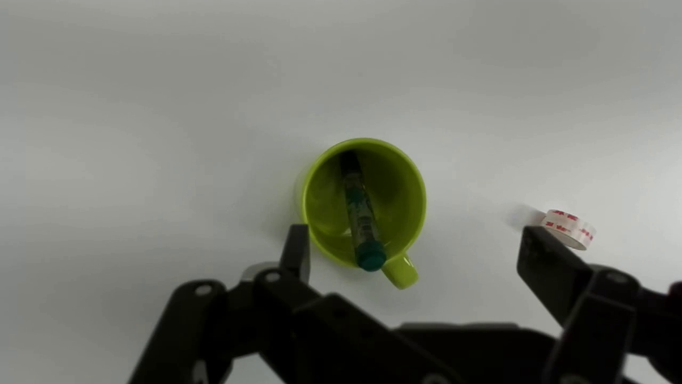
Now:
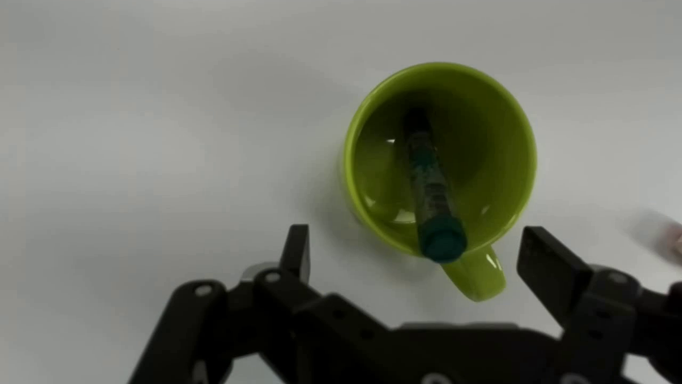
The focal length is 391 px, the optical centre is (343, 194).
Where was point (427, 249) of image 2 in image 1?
[361, 263]
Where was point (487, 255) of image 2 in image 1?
[404, 258]
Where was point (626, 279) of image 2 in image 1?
on the gripper
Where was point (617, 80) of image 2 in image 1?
[489, 113]
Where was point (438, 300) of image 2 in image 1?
[379, 289]
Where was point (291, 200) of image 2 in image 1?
[259, 229]
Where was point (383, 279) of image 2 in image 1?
[336, 279]
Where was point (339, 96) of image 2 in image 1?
[287, 145]
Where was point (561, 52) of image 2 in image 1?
[448, 96]
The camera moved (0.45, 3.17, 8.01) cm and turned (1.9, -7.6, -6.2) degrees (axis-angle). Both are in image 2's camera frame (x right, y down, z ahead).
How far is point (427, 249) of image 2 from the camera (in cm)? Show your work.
In image 1: (361, 263)
Lens distortion: small
With the camera's turn undone = (361, 263) rotated by (-1.9, 7.6, 6.2) degrees = (405, 282)
Parallax in y = 282 - 249 = 33 px
Pixels from centre = 282 - 194 = 88 px
Depth = (focal length * move down - pixels from centre * move ahead) / parallax = (391 * 3.17 - 88 * 8.01) / 33 = (1239.47 - 704.88) / 33 = 534.59 / 33 = 16.2 cm
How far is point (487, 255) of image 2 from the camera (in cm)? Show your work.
In image 1: (404, 258)
Lens distortion: small
With the camera's turn undone = (404, 258) rotated by (-1.9, 7.6, 6.2) degrees = (451, 283)
Parallax in x = 451 - 487 = -36 px
Pixels from centre = 451 - 343 = 108 px
Depth = (focal length * move right - pixels from centre * move ahead) / parallax = (391 * 0.45 - 108 * 8.01) / (-36) = (175.95 - 865.08) / (-36) = -689.13 / (-36) = 19.1 cm
